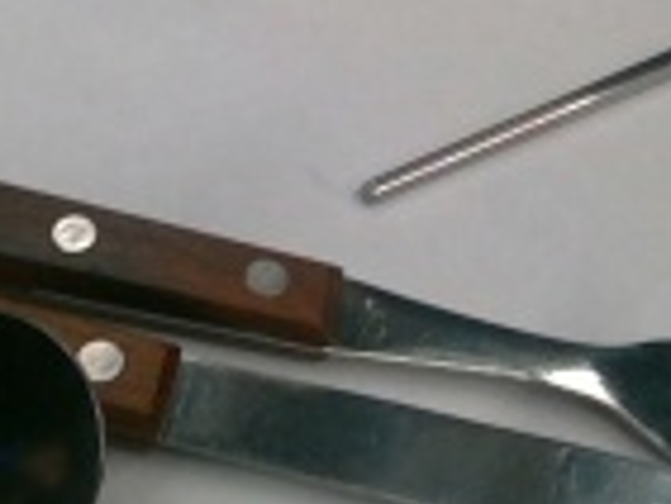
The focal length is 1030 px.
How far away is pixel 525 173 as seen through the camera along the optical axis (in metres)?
0.17

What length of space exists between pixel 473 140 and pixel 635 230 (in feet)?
0.10

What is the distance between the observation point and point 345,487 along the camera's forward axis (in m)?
0.13

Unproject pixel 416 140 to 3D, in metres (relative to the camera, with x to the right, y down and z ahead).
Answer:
(0.013, -0.019, 0.174)

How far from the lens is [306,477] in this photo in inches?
5.20

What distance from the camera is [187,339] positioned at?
0.14m

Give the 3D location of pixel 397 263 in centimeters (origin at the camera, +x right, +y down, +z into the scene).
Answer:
(0.9, 0.2, 15.9)

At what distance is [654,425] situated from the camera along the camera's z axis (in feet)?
0.48

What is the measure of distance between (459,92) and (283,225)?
0.149 feet

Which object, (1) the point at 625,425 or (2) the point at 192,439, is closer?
(2) the point at 192,439

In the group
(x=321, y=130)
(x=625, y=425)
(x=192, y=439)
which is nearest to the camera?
(x=192, y=439)

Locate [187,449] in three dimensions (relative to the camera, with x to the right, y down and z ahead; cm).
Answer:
(-1.9, 2.5, 13.0)

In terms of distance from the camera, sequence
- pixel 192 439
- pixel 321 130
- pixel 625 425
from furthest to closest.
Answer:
pixel 321 130
pixel 625 425
pixel 192 439

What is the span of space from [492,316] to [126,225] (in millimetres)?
56

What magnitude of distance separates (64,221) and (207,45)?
0.05 m

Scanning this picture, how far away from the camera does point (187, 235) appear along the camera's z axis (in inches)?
5.61

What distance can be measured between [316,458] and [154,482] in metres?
0.02

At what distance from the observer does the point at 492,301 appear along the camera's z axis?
0.16 metres

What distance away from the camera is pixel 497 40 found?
0.634 ft

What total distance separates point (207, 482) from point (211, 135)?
59 millimetres

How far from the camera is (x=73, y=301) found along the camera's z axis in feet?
0.46

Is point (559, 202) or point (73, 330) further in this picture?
point (559, 202)
